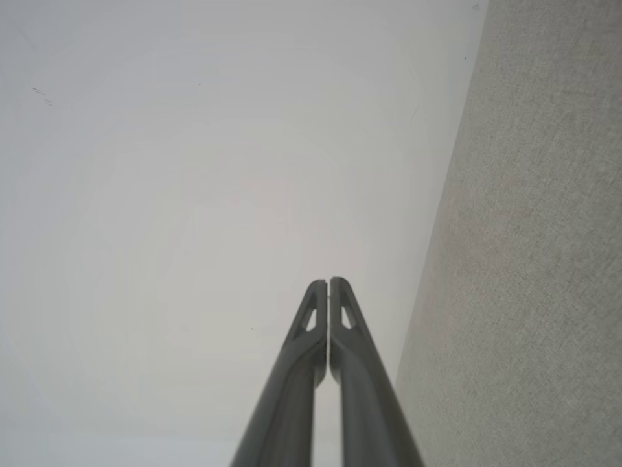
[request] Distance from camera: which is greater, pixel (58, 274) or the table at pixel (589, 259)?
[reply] pixel (58, 274)
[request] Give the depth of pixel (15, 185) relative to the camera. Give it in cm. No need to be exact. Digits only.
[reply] 59
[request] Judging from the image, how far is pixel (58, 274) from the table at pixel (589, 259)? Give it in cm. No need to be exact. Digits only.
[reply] 86
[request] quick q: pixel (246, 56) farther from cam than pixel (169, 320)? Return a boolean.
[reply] false
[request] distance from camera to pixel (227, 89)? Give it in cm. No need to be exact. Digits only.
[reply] 52
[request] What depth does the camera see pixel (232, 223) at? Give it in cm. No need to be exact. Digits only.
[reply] 63
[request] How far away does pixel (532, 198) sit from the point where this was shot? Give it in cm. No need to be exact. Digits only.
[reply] 21
